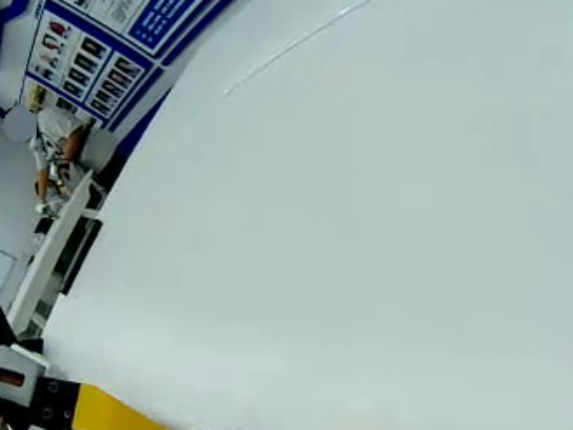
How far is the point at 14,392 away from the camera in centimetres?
10.7

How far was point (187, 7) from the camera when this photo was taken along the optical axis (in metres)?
2.11

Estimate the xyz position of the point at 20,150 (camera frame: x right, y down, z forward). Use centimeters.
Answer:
(-333.1, -98.0, 381.0)

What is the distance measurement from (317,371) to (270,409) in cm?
2.5

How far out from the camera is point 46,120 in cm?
187.5

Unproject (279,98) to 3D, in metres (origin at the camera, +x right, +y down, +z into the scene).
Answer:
(-0.003, -0.101, 0.309)

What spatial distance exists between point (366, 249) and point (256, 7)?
2.457 ft

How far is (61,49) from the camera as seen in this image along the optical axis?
2.50m

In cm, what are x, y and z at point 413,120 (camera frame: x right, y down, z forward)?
(6.3, -4.7, 17.0)

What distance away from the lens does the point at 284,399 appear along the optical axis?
12.8cm

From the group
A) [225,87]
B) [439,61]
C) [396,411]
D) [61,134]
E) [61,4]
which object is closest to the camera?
[396,411]

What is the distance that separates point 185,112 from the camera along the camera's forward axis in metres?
0.59

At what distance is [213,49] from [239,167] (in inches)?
24.52

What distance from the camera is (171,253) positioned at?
11.50 inches

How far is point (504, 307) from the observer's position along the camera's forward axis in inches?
3.67

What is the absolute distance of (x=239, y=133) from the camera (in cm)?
33.1

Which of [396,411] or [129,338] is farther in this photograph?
[129,338]

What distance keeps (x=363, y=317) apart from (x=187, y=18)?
8.391ft

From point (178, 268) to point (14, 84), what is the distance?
4.03 metres

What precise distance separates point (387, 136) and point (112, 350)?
268mm

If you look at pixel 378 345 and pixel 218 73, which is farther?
pixel 218 73

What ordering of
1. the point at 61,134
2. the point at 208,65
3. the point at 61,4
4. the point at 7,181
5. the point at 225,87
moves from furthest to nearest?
the point at 7,181
the point at 61,4
the point at 61,134
the point at 208,65
the point at 225,87

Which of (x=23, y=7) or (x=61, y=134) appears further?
(x=23, y=7)
